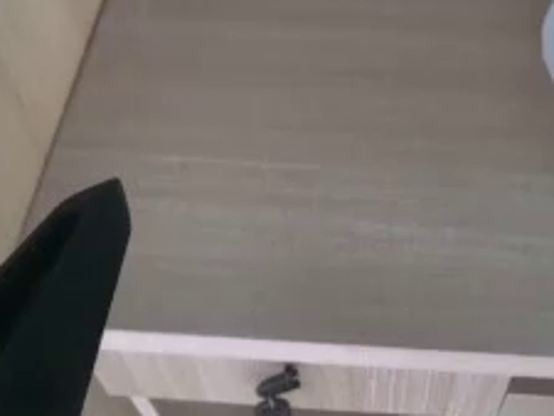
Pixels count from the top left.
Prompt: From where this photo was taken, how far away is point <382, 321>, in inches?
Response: 18.4 in.

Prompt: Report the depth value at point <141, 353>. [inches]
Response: 20.8 in.

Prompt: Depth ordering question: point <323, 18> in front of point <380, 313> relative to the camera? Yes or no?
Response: No.

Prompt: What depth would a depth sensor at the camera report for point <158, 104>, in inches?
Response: 22.7 in.

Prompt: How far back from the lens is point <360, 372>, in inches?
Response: 20.3 in.

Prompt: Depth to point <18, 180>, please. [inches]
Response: 20.4 in.

